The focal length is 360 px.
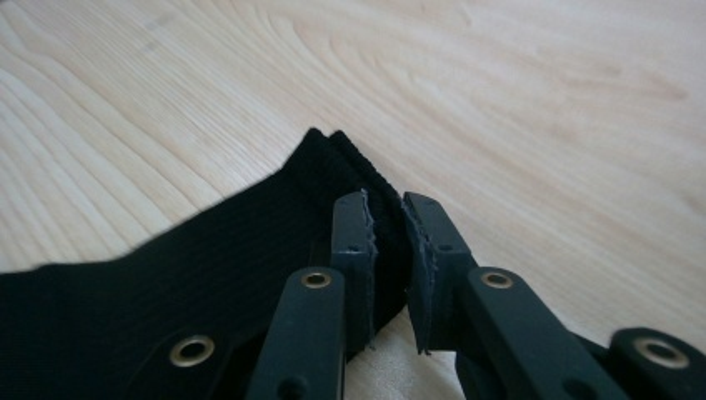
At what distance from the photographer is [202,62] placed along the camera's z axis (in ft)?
0.660

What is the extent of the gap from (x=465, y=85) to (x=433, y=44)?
3.5 centimetres

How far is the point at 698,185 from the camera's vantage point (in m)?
0.125

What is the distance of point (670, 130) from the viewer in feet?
0.456

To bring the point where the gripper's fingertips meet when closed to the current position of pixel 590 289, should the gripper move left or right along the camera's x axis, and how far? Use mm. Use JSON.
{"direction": "right", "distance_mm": 65}

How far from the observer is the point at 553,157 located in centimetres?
13.9

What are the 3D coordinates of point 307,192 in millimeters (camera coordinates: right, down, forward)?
(-17, -3, 136)

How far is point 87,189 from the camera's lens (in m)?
0.161

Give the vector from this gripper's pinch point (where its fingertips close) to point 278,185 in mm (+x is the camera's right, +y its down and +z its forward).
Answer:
(-37, -12, 28)

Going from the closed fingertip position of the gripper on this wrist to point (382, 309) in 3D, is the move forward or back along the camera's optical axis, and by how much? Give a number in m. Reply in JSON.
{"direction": "back", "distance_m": 0.021}

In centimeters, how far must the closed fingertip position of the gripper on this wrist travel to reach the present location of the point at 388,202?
0.7

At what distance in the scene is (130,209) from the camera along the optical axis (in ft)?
0.498

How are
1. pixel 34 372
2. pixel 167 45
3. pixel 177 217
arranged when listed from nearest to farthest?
pixel 34 372 → pixel 177 217 → pixel 167 45

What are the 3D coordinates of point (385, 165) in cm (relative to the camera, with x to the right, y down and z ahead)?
(1.3, -1.4, 14.7)

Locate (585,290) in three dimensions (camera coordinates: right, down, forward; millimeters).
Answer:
(72, 28, 112)

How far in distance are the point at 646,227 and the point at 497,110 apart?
7.0 centimetres

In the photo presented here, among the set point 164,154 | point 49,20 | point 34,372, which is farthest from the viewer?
point 49,20

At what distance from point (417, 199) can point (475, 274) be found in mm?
31

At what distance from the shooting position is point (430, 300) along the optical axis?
76 millimetres

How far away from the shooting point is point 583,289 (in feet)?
0.367

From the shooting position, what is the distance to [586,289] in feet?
0.367

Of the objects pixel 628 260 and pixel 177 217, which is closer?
pixel 628 260

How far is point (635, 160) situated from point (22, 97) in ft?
1.005

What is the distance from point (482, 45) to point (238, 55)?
0.129m

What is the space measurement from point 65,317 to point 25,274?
35 mm

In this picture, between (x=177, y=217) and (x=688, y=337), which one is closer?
(x=688, y=337)
